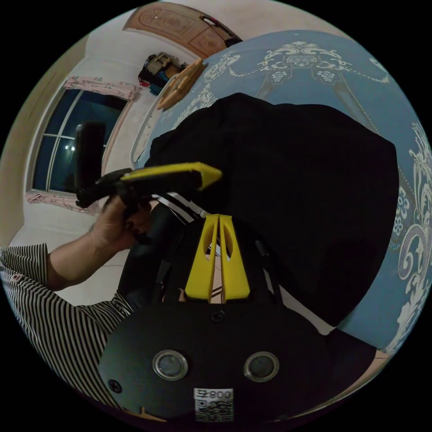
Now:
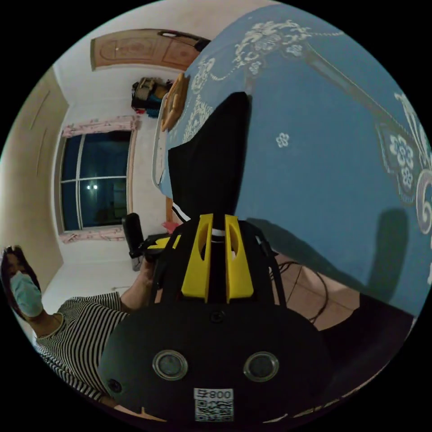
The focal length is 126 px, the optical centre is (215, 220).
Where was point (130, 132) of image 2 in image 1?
[126, 101]
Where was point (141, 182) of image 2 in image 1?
[118, 155]
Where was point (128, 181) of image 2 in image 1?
[107, 151]
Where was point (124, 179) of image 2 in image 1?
[103, 148]
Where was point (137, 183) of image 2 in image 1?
[114, 156]
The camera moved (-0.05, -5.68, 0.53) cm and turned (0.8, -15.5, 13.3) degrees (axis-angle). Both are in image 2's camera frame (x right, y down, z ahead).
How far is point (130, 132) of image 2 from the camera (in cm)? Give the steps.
In image 1: (126, 101)
Lens distortion: too large to triangulate
Estimated depth ~ 337.5 cm
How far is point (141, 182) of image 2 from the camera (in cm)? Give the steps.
In image 1: (118, 155)
Lens distortion: too large to triangulate
Estimated depth ~ 398.8 cm
